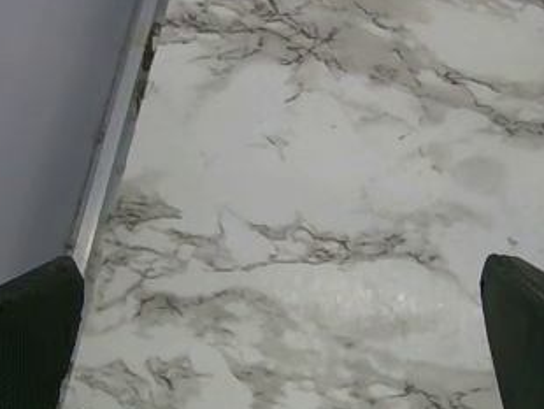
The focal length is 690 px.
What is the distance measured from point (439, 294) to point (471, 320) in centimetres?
2.0

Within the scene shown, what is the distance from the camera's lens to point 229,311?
0.365 metres

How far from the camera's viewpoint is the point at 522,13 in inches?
14.70

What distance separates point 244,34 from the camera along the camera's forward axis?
16.07 inches

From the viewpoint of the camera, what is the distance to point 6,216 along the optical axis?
38.2cm

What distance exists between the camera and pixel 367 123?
0.376m

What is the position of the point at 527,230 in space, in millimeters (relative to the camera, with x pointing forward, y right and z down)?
(342, 130, 13)

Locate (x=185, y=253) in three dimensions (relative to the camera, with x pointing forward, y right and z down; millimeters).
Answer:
(379, -47, 27)

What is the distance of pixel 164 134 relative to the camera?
0.402 metres

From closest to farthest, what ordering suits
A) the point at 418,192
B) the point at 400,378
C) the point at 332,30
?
1. the point at 400,378
2. the point at 418,192
3. the point at 332,30

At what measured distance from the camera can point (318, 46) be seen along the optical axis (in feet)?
1.297

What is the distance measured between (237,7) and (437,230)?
180 mm

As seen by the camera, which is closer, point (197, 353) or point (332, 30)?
point (197, 353)

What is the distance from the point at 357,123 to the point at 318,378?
0.450 ft

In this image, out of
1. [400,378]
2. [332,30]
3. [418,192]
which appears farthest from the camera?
[332,30]

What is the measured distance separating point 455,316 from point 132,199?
18.8 centimetres

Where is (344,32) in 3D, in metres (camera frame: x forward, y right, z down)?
(0.394, 0.042, -0.099)

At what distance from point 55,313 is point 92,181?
300mm

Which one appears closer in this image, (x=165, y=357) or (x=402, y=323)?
(x=402, y=323)

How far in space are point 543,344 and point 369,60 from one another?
29.6cm

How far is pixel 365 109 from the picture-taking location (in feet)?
1.242

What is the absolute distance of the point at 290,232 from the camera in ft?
1.212
